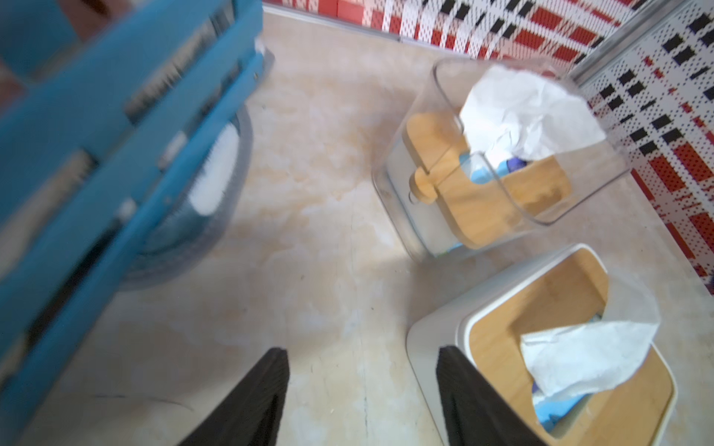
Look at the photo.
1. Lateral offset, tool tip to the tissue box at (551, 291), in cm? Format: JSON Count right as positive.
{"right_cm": 14.1}
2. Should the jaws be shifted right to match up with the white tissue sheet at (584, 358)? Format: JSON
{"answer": true}
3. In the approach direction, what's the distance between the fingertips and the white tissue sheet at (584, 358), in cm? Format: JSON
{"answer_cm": 3.7}
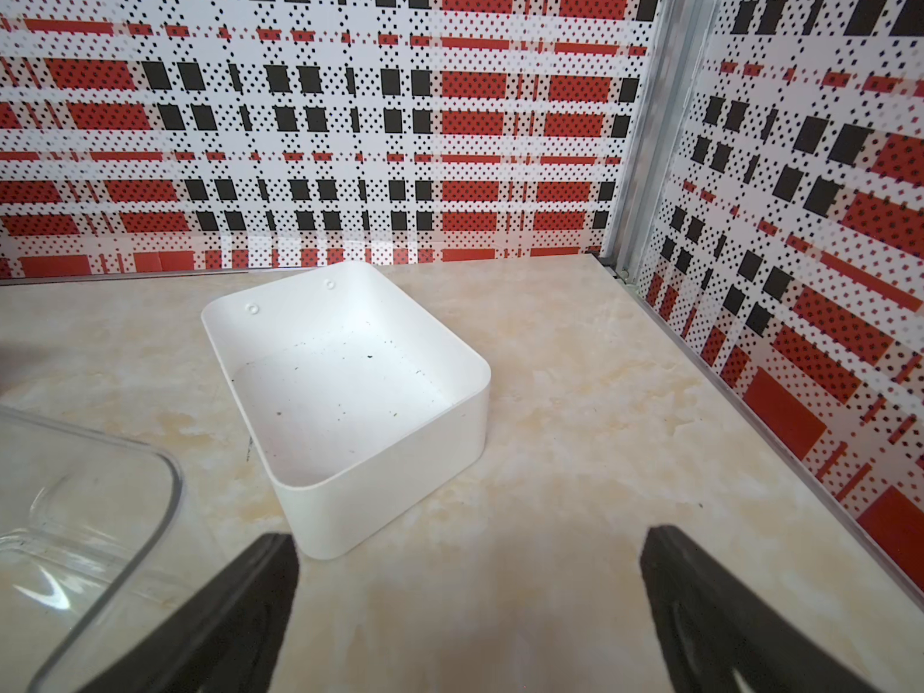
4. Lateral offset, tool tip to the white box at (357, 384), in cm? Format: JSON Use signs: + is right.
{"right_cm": -8.5}
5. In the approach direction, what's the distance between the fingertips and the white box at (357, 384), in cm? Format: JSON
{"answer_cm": 19.1}
